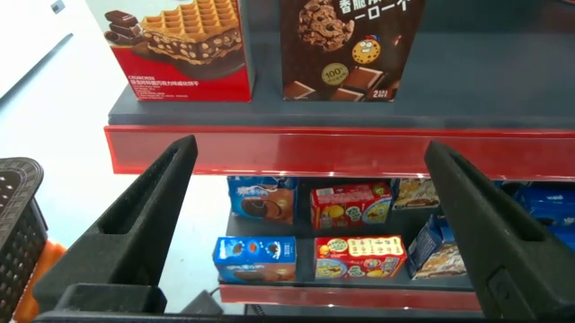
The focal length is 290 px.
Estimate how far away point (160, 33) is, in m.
0.20
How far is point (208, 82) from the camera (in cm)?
22.5
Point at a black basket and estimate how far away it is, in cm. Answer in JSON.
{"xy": [18, 215], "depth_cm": 24.4}
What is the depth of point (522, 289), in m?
0.07
